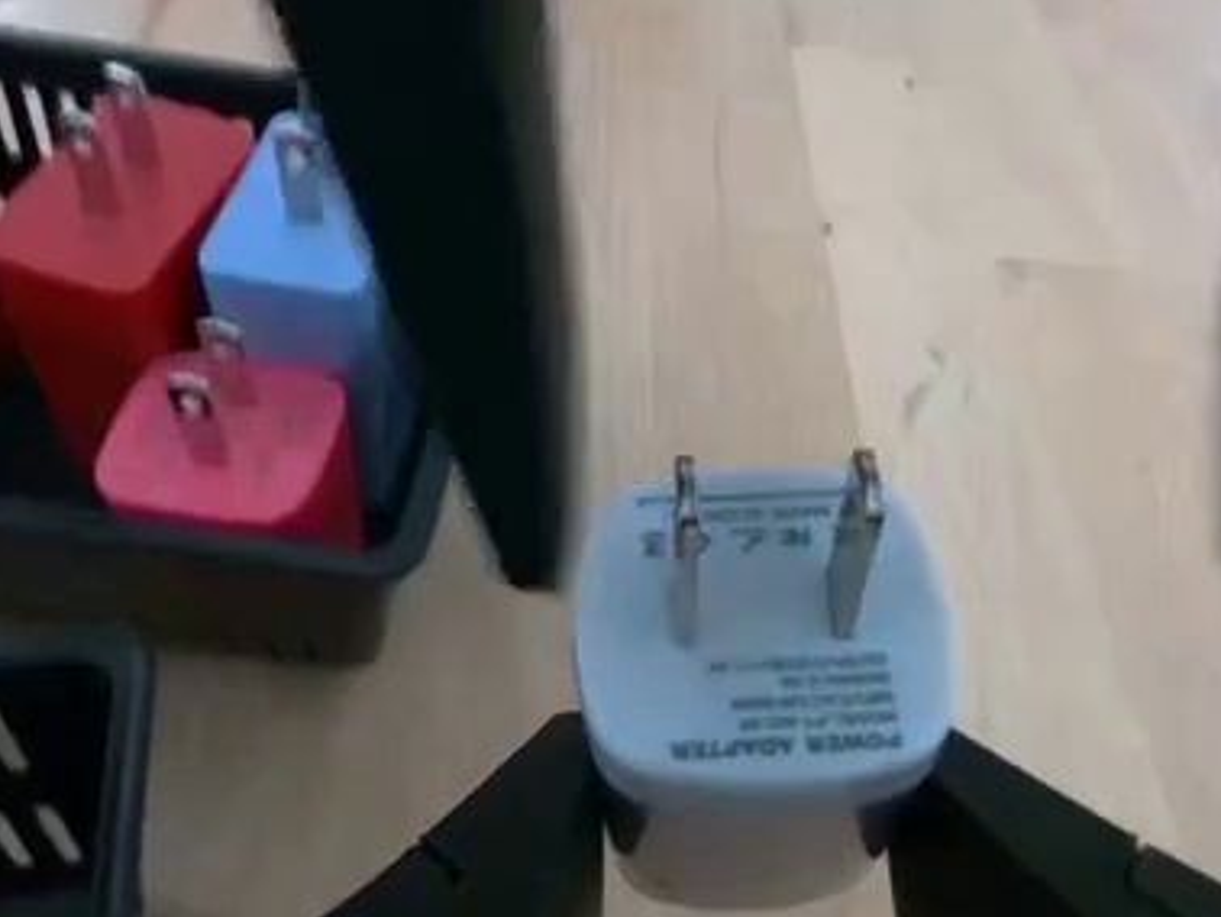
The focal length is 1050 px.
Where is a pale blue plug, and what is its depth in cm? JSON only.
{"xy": [747, 682], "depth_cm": 8.5}
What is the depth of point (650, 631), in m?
0.088
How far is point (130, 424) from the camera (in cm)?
16.4
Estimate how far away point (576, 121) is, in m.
0.293
